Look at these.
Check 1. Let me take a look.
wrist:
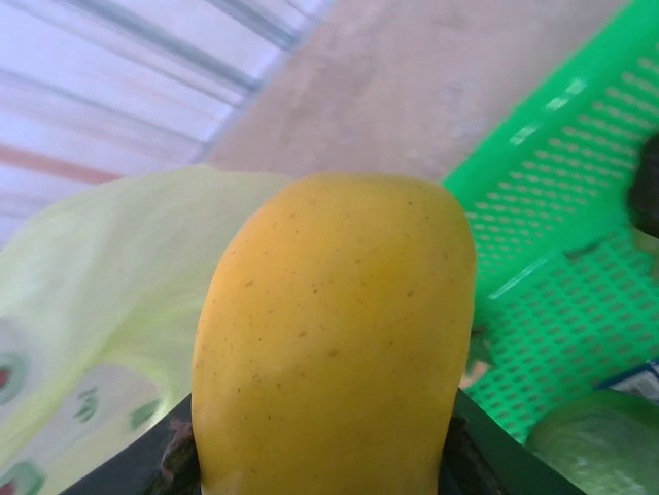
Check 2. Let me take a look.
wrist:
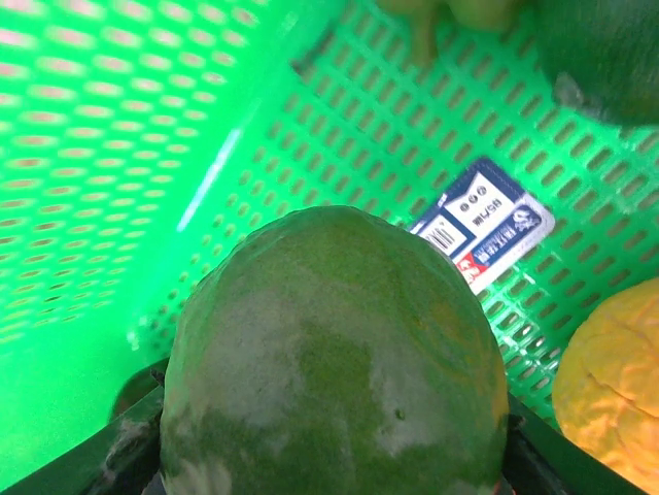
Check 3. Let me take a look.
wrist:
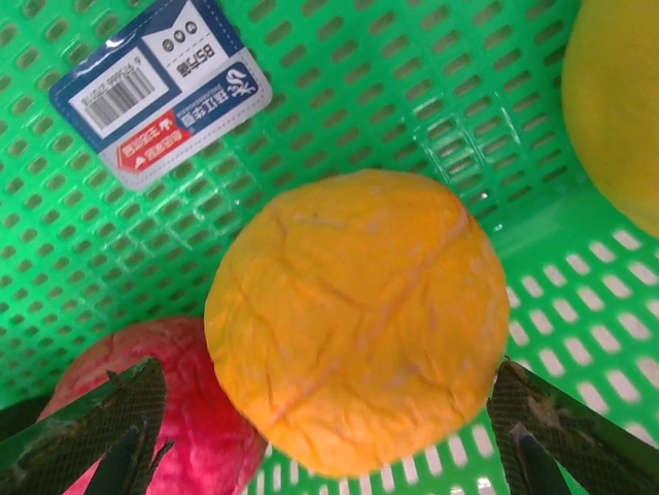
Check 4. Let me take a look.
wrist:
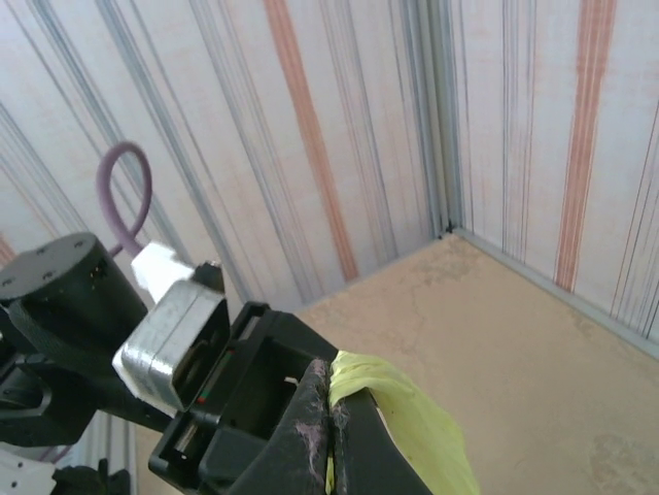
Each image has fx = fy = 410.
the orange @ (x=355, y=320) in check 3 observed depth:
7.9 centimeters
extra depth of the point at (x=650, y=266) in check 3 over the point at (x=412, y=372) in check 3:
3.2 centimeters
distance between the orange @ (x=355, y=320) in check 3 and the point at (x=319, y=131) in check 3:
6.2 centimeters
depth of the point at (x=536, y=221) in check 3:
13.1 centimeters
